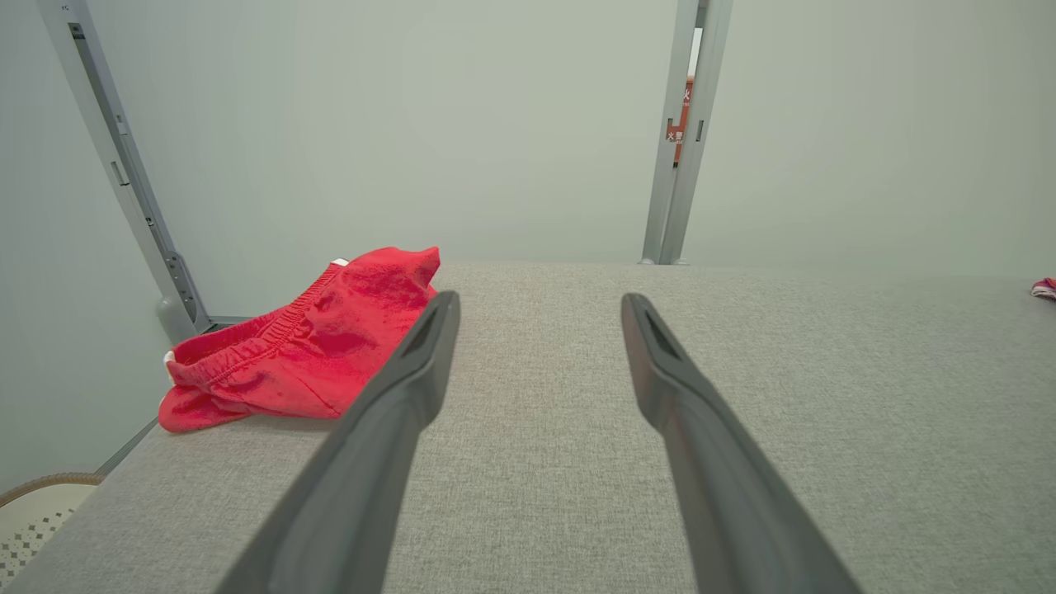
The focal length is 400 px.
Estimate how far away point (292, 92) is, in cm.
66.8
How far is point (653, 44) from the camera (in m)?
0.624
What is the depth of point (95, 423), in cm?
51.4
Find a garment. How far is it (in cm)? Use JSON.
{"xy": [287, 365], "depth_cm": 25.9}
